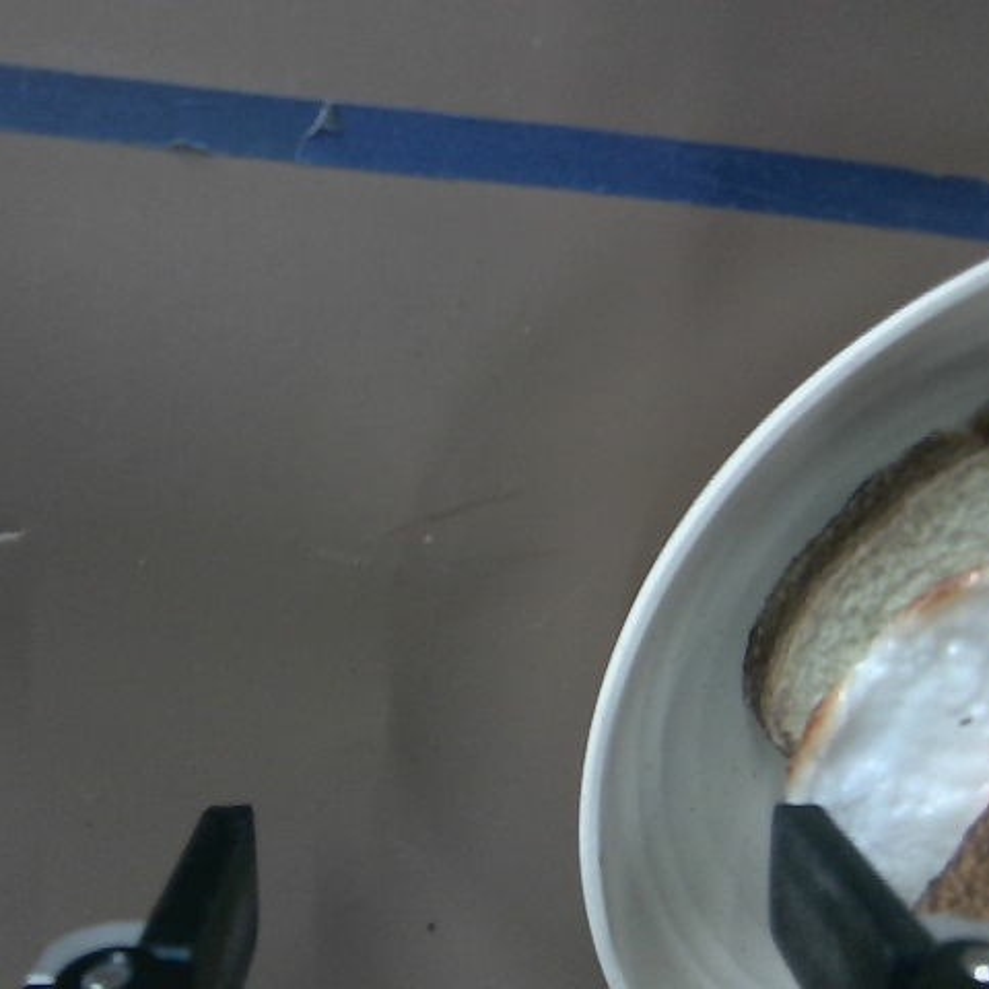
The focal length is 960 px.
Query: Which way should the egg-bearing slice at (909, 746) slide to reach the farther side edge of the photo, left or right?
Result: Left
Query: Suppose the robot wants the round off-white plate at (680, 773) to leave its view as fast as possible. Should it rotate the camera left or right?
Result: Left
